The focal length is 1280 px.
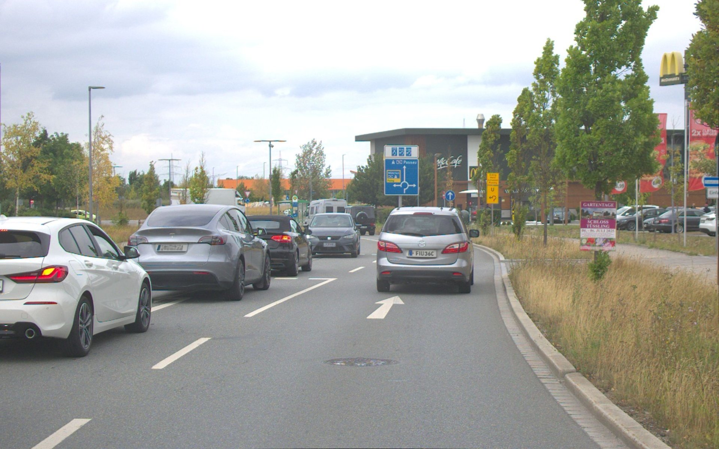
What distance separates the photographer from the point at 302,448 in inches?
328

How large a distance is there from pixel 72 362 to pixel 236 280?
25.8ft

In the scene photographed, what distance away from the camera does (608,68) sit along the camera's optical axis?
21.8 metres

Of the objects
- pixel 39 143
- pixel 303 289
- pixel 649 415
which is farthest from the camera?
pixel 39 143

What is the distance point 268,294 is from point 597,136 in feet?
21.4

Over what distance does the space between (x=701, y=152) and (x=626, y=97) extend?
123 ft

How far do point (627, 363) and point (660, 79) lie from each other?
458 inches

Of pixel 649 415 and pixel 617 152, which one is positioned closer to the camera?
pixel 649 415

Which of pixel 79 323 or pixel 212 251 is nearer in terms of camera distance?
pixel 79 323

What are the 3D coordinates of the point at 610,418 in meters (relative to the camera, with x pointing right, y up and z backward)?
(1.78, -1.39, -9.01)

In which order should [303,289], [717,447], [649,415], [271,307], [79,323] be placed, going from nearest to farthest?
1. [717,447]
2. [649,415]
3. [79,323]
4. [271,307]
5. [303,289]

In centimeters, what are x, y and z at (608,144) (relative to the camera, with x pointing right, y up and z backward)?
(419, 125, -2139)

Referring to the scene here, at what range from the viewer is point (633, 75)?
2190cm

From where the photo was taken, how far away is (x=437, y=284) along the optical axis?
23.3m

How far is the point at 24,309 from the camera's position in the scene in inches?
489

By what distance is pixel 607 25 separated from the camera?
21651 mm

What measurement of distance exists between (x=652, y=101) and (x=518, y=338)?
7.46 metres

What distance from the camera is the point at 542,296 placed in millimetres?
18963

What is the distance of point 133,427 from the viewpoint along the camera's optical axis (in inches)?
353

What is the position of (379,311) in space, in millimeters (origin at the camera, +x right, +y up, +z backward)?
(342, -1375, -19354)

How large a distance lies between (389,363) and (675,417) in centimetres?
483

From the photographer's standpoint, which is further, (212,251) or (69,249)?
(212,251)

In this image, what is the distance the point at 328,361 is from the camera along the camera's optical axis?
1287cm
